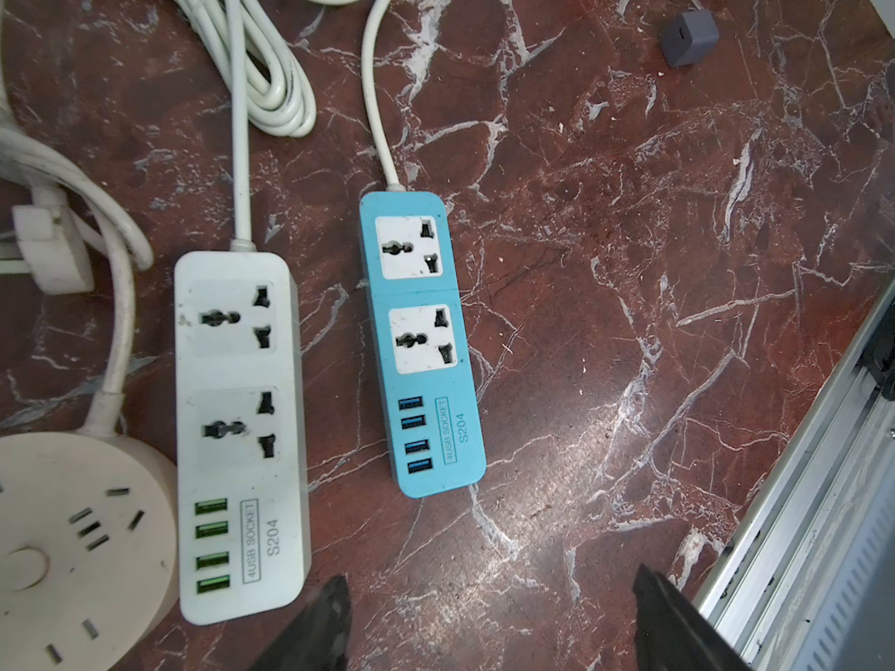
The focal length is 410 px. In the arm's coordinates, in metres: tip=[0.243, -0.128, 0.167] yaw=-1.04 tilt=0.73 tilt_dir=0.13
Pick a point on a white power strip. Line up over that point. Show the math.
White power strip: pixel (238, 432)
Where the gripper would land: (407, 504)
Offset right in the picture ≈ -0.084 m
Offset up in the picture ≈ 0.037 m
Picture right, in the arm's axes = (cos(yaw), sin(yaw)) = (cos(-1.04), sin(-1.04)) = (0.506, -0.862)
Picture up, in the arm's axes = (-sin(yaw), cos(yaw)) = (0.862, 0.506)
Move = offset right · picture right + offset up · picture up = -0.084 · (0.506, -0.862) + 0.037 · (0.862, 0.506) = (-0.011, 0.091) m
New position = tip + move = (0.243, -0.128) + (-0.011, 0.091) = (0.232, -0.037) m
Length of the move = √((-0.011)² + 0.091²) = 0.092 m
Lined up before the move (within 0.02 m)? 0.092 ≥ 0.02, so no
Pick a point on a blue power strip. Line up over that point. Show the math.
Blue power strip: pixel (422, 345)
Where the gripper would land: (407, 504)
Offset right in the picture ≈ 0.000 m
Offset up in the picture ≈ 0.082 m
Picture right, in the arm's axes = (cos(yaw), sin(yaw)) = (cos(-1.04), sin(-1.04)) = (0.506, -0.862)
Picture up, in the arm's axes = (-sin(yaw), cos(yaw)) = (0.862, 0.506)
Move = offset right · picture right + offset up · picture up = 0.000 · (0.506, -0.862) + 0.082 · (0.862, 0.506) = (0.071, 0.041) m
New position = tip + move = (0.243, -0.128) + (0.071, 0.041) = (0.314, -0.087) m
Length of the move = √(0.071² + 0.041²) = 0.082 m
Lined up before the move (within 0.02 m)? 0.082 ≥ 0.02, so no
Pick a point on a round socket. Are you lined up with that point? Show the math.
Round socket: pixel (35, 565)
Where the gripper would land: (407, 504)
Offset right in the picture ≈ -0.151 m
Offset up in the picture ≈ -0.012 m
Picture right, in the arm's axes = (cos(yaw), sin(yaw)) = (cos(-1.04), sin(-1.04)) = (0.506, -0.862)
Picture up, in the arm's axes = (-sin(yaw), cos(yaw)) = (0.862, 0.506)
Move = offset right · picture right + offset up · picture up = -0.151 · (0.506, -0.862) + (-0.012) · (0.862, 0.506) = (-0.087, 0.124) m
New position = tip + move = (0.243, -0.128) + (-0.087, 0.124) = (0.156, -0.004) m
Length of the move = √((-0.087)² + 0.124²) = 0.151 m
Lined up (within 0.02 m)? 0.151 ≥ 0.02, so no
